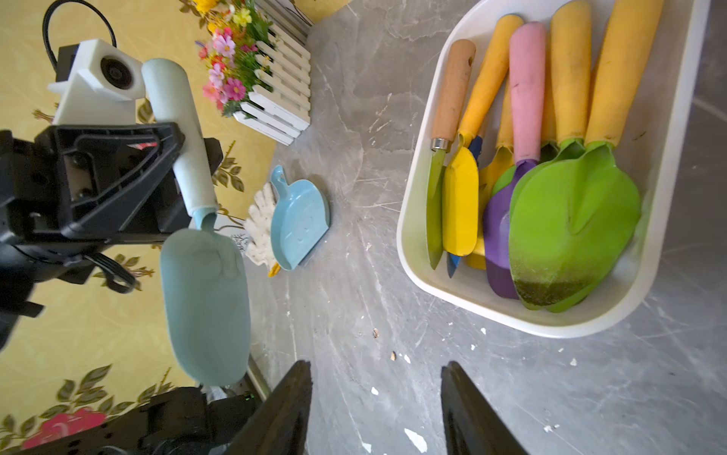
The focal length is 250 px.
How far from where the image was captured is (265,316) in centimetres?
50.4

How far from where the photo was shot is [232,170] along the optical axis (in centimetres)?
62.6

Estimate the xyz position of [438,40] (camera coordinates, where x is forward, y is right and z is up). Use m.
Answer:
(0.342, 0.091, 0.235)

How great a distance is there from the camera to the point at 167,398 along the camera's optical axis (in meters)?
0.38

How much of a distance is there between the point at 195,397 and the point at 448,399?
475 millimetres

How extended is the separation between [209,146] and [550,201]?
24.7cm

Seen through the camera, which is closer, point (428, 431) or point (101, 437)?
point (428, 431)

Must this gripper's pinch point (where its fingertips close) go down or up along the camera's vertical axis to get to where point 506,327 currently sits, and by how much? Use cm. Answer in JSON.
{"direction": "down", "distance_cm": 2.9}

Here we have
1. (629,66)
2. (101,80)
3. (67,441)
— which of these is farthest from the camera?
(67,441)

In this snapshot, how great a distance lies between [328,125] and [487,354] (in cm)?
42.8

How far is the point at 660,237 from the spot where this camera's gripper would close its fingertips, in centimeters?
15.3

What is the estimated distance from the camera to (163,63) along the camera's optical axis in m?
0.17

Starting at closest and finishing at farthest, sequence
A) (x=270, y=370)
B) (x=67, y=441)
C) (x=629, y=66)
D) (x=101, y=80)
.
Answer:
(x=629, y=66), (x=101, y=80), (x=67, y=441), (x=270, y=370)

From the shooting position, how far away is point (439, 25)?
0.35m

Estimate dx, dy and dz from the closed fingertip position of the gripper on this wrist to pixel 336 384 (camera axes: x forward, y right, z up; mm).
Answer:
(246, -47, -143)

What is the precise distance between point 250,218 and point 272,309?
23.8 centimetres

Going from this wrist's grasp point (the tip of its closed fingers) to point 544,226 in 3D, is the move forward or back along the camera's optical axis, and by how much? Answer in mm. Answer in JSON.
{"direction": "forward", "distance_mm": 78}

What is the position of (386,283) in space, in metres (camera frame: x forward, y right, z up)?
(0.319, 0.019, -0.063)

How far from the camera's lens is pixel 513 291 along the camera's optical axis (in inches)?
8.10

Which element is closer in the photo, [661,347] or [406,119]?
[661,347]

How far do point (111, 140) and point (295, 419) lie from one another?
195mm

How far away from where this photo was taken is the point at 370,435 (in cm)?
29.1

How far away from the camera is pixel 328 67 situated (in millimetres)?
530

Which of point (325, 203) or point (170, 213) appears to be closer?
point (170, 213)

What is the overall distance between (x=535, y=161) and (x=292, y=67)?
515mm

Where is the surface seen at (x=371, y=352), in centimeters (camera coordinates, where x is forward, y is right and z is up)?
(31.3, 0.1, -14.1)

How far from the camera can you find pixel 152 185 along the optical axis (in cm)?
16.1
